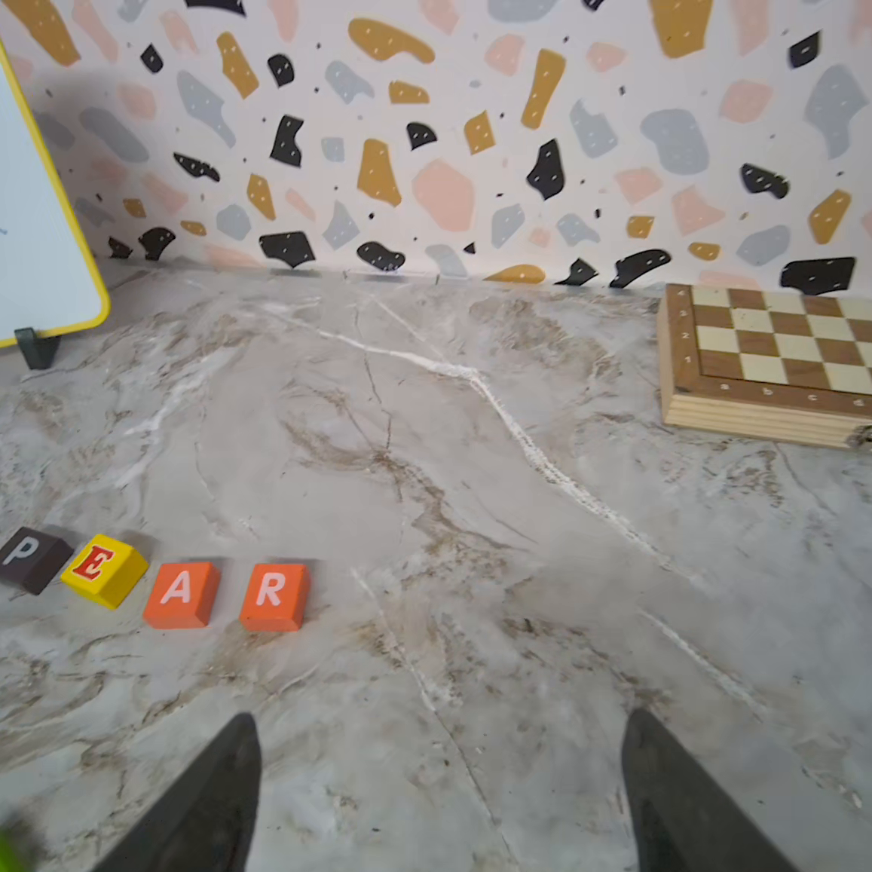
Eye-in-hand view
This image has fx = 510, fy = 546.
Input: In image terms, is the block seen at (104,570) left of the end effector? Return a boolean.
Output: True
Input: What forward distance along the approach axis separates the fingertips from the block seen at (104,570)? Measure in millimetres. Number only.
Output: 158
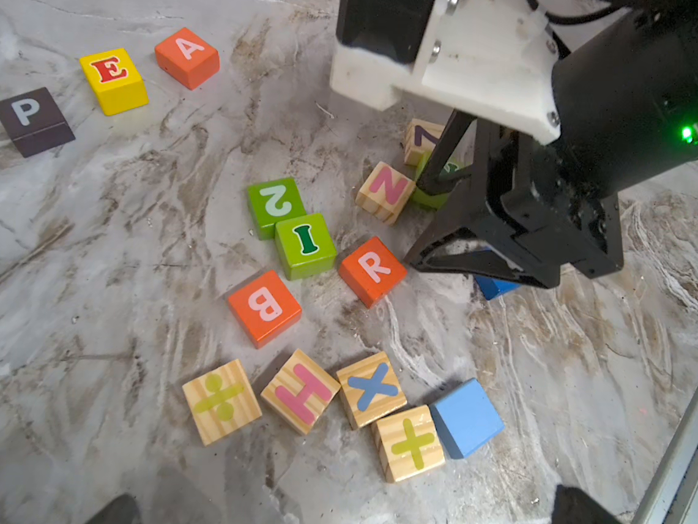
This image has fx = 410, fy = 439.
Input: In image terms, is the blue block seen at (466,419) left of the end effector? Return a boolean.
Output: False
Input: What forward distance along the approach axis separates the fingertips from the blue block seen at (466,419)? Measure in millimetres. Number only.
Output: 104
